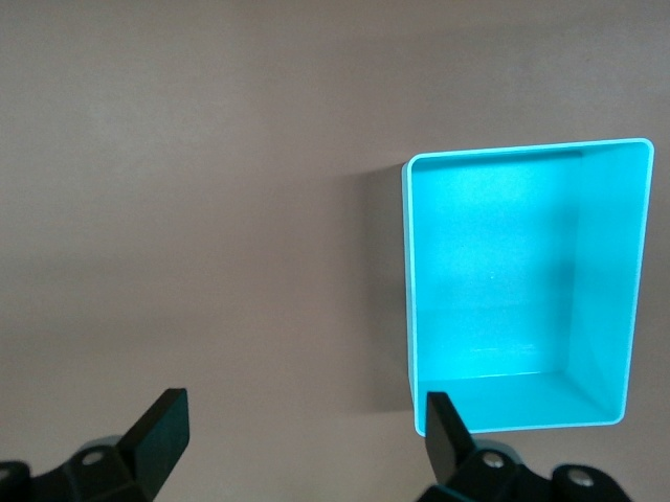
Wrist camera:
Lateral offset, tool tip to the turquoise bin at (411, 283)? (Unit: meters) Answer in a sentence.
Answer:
Lining my fingers up with the turquoise bin at (411, 283) takes a sideways move of 0.093 m right.
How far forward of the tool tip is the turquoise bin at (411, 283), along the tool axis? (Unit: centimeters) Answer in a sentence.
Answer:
Only counting the approach direction, the turquoise bin at (411, 283) is forward of the fingertip plane by 27.0 cm.
